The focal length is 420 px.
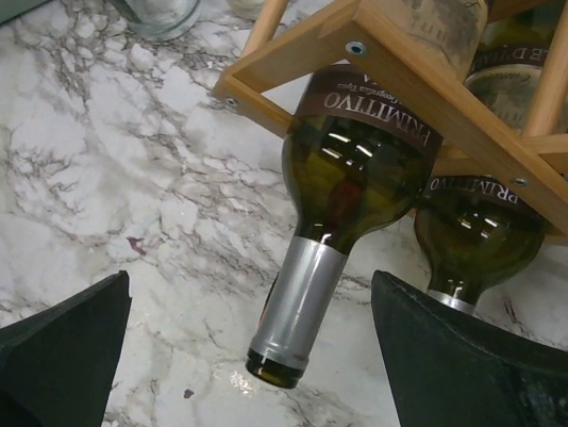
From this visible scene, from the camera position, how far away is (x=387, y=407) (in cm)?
32.2

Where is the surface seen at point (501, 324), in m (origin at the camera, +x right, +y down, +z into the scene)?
(0.166, 0.085, 0.321)

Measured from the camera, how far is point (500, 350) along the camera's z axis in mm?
78

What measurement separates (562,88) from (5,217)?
0.500m

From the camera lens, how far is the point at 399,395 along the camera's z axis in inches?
4.69

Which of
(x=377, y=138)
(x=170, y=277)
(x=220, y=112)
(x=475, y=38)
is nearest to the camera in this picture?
(x=377, y=138)

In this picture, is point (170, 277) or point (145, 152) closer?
point (170, 277)

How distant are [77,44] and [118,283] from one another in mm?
448

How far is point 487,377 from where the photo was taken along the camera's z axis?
0.072 m

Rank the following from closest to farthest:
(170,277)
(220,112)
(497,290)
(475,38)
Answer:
(475,38) < (497,290) < (170,277) < (220,112)

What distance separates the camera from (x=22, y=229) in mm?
432

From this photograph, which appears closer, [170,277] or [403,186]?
[403,186]

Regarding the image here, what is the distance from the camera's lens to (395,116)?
0.181m

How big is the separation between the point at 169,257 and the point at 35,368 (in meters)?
0.309

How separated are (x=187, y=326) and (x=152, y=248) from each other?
0.083m

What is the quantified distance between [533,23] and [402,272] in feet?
0.629

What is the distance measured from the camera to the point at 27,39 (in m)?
0.498

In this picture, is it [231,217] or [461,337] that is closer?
[461,337]

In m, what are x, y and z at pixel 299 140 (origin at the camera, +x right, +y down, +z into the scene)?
(0.007, -0.035, 0.201)

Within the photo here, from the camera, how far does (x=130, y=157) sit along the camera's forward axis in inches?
16.75

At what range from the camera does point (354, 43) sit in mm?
141

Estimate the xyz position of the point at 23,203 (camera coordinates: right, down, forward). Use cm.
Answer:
(-28.4, -1.1, 44.0)

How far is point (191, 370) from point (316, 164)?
24.9cm
